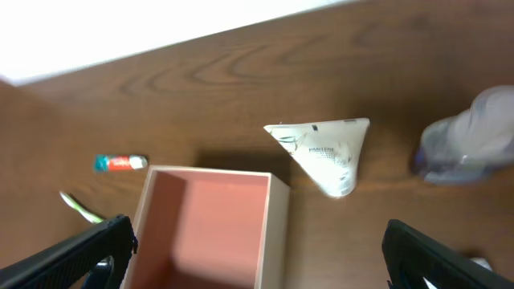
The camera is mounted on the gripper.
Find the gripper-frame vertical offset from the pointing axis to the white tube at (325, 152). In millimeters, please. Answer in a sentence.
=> Go 28 mm down.
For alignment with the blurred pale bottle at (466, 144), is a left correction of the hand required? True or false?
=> false
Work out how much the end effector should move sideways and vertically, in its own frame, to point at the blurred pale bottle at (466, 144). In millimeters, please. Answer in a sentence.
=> It's 182 mm right and 23 mm down.
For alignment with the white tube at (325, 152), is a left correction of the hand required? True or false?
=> false
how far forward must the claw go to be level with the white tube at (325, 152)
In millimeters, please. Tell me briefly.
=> 126 mm forward.
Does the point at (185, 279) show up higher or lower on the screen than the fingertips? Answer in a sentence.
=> The point at (185, 279) is lower in the picture.
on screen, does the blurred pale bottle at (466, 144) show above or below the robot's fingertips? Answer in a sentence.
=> In the picture, the blurred pale bottle at (466, 144) is above the robot's fingertips.
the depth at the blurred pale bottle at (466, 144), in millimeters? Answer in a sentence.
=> The depth is 223 mm.
